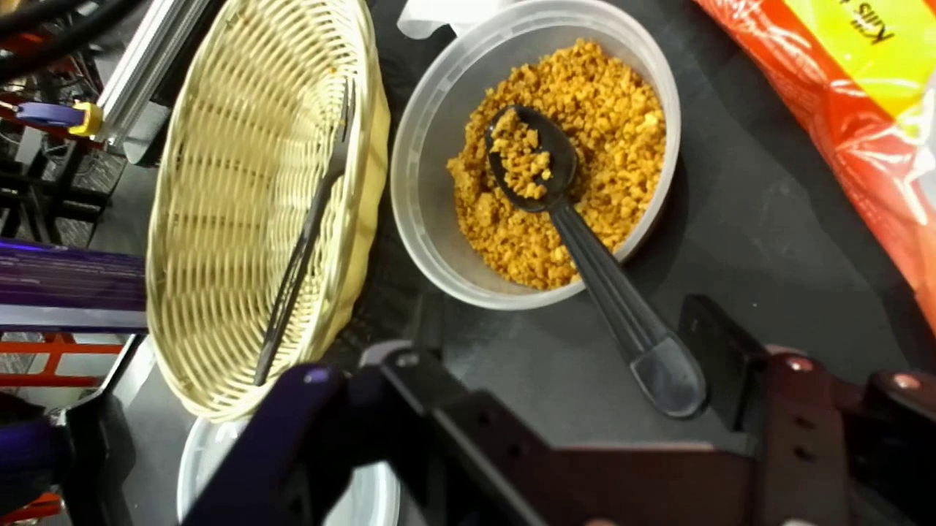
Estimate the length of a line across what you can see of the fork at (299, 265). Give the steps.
Actual span ≈ 16.0 cm
Edge pixels: (262, 384), (353, 99)
Apparent span = √((353 − 262)² + (384 − 99)²) = 299 px
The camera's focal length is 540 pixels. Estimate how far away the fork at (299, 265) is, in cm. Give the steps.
Distance from the camera = focal length × actual span / apparent span = 540 × 16.0 / 299 = 28.9 cm
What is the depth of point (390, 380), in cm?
11.2
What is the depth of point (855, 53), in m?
0.14
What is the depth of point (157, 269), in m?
0.31
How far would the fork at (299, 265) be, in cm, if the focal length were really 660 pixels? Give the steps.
Distance from the camera = focal length × actual span / apparent span = 660 × 16.0 / 299 = 35.3 cm
